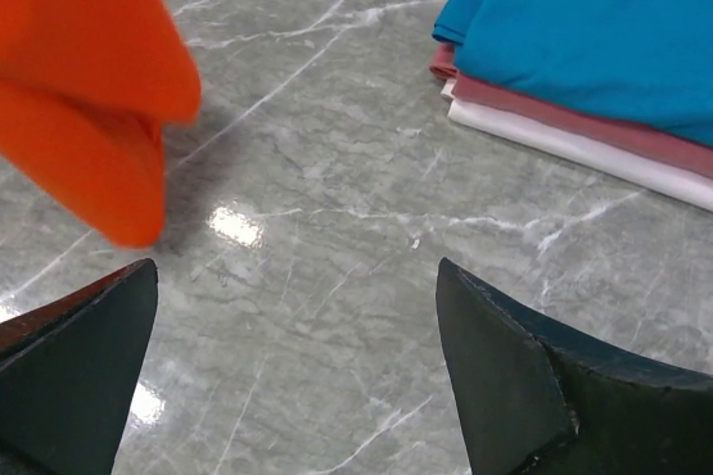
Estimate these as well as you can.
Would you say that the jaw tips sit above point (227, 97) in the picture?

No.

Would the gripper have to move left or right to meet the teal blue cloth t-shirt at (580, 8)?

Right for the teal blue cloth t-shirt.

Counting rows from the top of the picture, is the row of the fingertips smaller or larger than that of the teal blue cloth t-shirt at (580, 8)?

The row number is larger for the fingertips.

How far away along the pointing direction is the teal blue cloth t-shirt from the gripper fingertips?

9 inches in the pointing direction.

